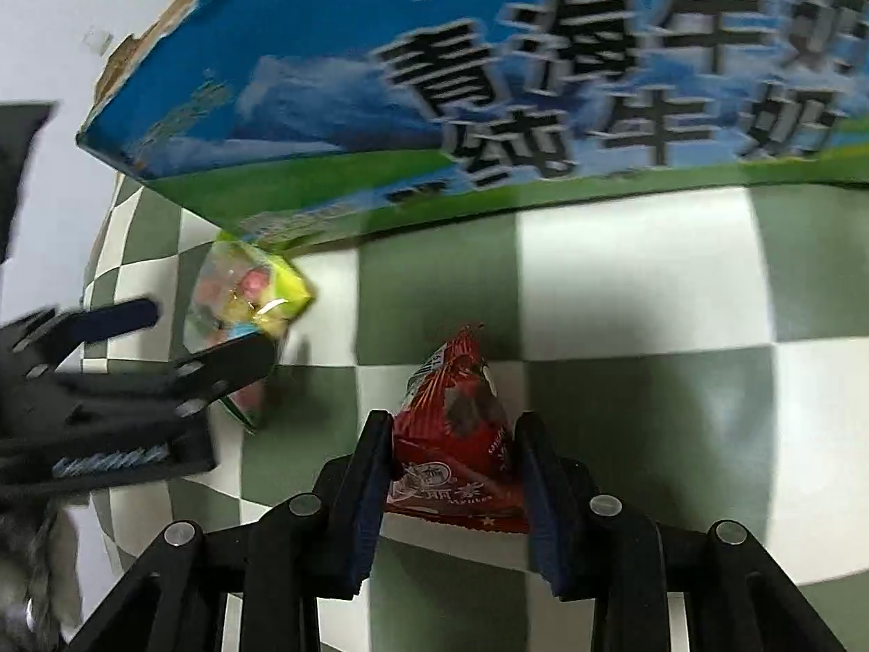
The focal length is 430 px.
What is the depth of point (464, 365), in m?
0.109
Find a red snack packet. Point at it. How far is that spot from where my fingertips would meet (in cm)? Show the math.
Where the fingertips would meet: at (452, 433), depth ≈ 12.9 cm
Red snack packet: at (456, 439), depth ≈ 10.1 cm
Ahead = object depth - fingertip depth = 10.1 - 12.9 = -2.8 cm
Right of the fingertips ≈ 0.1 cm
Down from the fingertips ≈ -0.7 cm
Distance = √(ahead² + right² + down²) = √((-2.8)² + 0.1² + (-0.7)²) = 2.9 cm
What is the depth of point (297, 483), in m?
0.159
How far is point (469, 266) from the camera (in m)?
0.146
